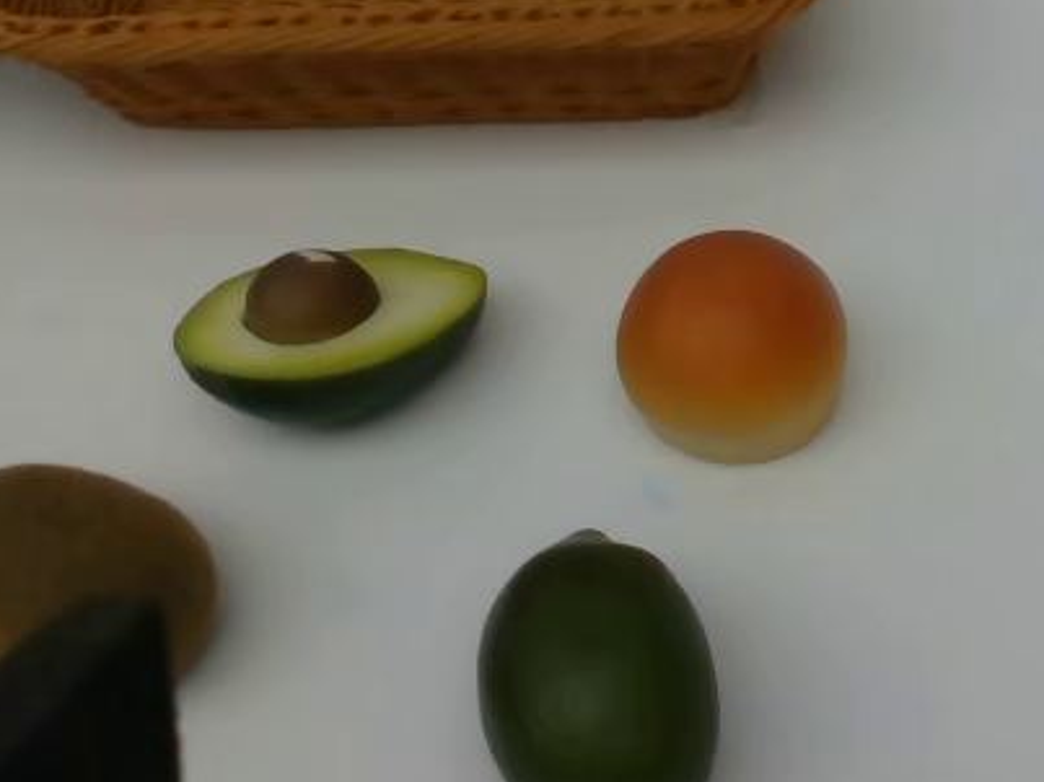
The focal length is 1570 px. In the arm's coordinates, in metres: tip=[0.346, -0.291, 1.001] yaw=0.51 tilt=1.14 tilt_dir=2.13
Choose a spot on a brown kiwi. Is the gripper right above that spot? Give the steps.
Brown kiwi: pixel (40, 539)
Spot straight below the gripper: below the image
Offset right in the image ≈ -0.169 m
Offset up in the image ≈ 0.161 m
Image right, in the arm's axes = (cos(yaw), sin(yaw)) = (cos(0.51), sin(0.51)) = (0.873, 0.488)
Image up, in the arm's axes = (-sin(yaw), cos(yaw)) = (-0.488, 0.873)
Move = offset right × image right + offset up × image up = -0.169 × (0.873, 0.488) + 0.161 × (-0.488, 0.873) = (-0.226, 0.058) m
Target = tip + move = (0.346, -0.291) + (-0.226, 0.058) = (0.120, -0.233) m
Length of the move = √((-0.226)² + 0.058²) = 0.233 m
Lined up (within 0.02 m)? 0.233 ≥ 0.02, so no
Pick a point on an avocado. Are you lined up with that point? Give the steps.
Avocado: pixel (594, 669)
Spot straight below the gripper: below the image
Offset right in the image ≈ -0.029 m
Offset up in the image ≈ 0.112 m
Image right, in the arm's axes = (cos(yaw), sin(yaw)) = (cos(0.51), sin(0.51)) = (0.873, 0.488)
Image up, in the arm's axes = (-sin(yaw), cos(yaw)) = (-0.488, 0.873)
Move = offset right × image right + offset up × image up = -0.029 × (0.873, 0.488) + 0.112 × (-0.488, 0.873) = (-0.080, 0.084) m
Target = tip + move = (0.346, -0.291) + (-0.080, 0.084) = (0.266, -0.207) m
Length of the move = √((-0.080)² + 0.084²) = 0.116 m
Lined up (within 0.02 m)? 0.116 ≥ 0.02, so no
